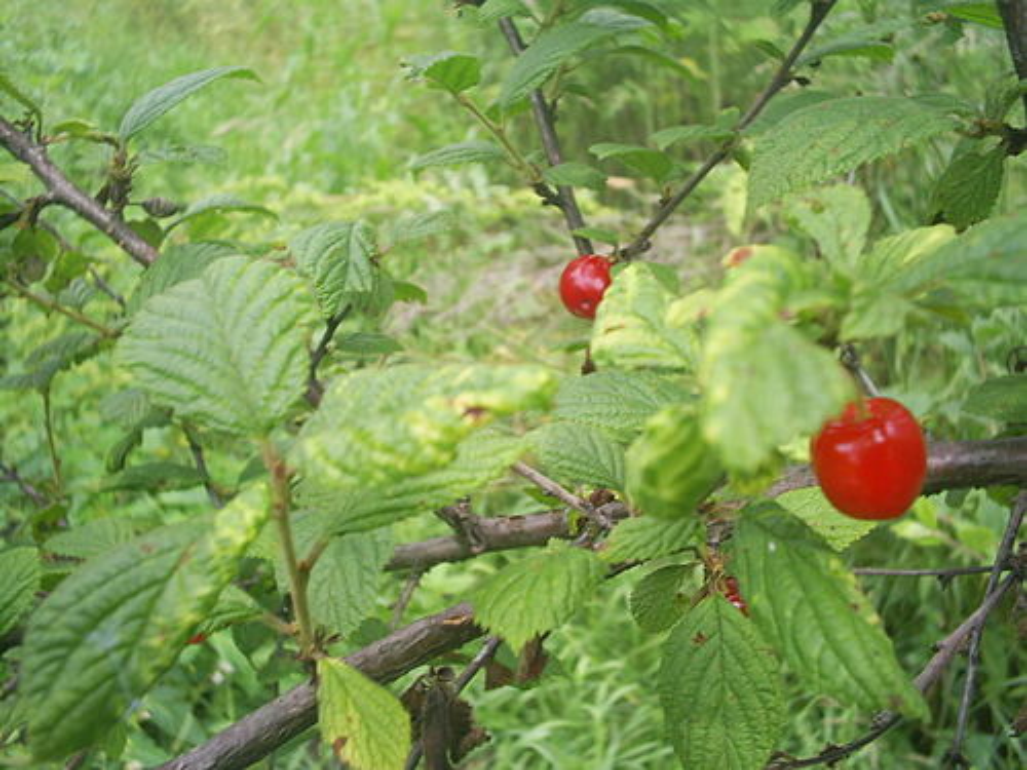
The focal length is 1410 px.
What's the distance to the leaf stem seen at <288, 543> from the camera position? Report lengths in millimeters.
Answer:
168
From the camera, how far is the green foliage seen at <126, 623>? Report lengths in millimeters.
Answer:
153
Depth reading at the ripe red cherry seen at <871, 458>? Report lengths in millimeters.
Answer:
164
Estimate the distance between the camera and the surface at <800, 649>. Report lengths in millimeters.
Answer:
168
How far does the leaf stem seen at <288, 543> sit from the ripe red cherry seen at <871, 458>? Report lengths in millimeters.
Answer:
69
